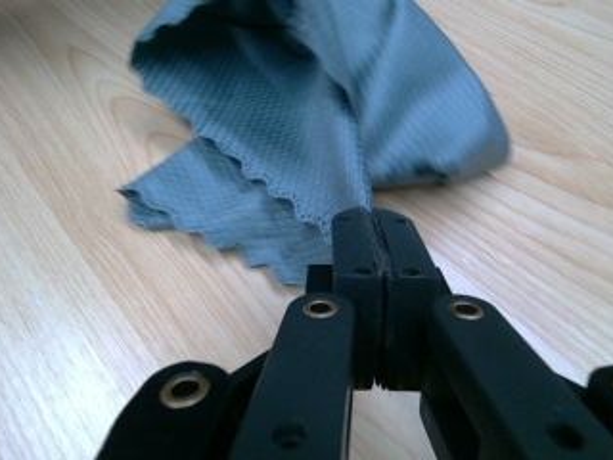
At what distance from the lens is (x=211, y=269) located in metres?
0.142

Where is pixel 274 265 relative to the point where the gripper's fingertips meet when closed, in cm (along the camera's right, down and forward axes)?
(-2.6, 0.4, 1.6)

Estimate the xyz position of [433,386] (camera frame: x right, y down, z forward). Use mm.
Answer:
(23, 28, 72)

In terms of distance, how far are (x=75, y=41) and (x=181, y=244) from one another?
13.8 centimetres

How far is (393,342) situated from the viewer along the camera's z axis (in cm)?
7.7

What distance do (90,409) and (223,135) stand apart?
0.307 feet

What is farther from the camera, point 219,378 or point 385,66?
point 385,66

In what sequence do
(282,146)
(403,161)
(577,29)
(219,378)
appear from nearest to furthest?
(219,378)
(403,161)
(282,146)
(577,29)

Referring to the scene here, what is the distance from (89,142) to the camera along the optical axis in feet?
0.573

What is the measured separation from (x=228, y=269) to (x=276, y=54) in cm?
8.9

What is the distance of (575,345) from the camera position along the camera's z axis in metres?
0.124

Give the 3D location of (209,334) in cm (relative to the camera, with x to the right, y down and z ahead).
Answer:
(-3.0, 3.2, 13.1)

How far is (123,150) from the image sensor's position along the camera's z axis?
0.172m

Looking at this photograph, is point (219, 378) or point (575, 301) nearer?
point (219, 378)

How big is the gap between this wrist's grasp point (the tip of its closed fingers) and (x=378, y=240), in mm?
20

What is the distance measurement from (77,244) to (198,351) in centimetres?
6.0

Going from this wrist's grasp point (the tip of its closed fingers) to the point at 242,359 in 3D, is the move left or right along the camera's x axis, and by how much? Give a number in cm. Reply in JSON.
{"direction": "left", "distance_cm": 3.6}

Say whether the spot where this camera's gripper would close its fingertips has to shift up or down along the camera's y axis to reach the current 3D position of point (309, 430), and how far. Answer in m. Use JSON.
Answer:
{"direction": "down", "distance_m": 0.017}

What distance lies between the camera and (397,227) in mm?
94

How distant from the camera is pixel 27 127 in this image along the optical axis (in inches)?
7.10

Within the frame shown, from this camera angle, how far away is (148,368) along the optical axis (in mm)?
126

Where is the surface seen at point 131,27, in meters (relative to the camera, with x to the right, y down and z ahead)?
(-0.089, -0.103, 0.217)

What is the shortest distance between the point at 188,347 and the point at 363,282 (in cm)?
7.4

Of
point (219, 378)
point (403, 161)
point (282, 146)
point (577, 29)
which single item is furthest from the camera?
point (577, 29)

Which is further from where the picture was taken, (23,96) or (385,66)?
(23,96)

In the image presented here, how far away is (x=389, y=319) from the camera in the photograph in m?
0.077

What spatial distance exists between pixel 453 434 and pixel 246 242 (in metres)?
0.085
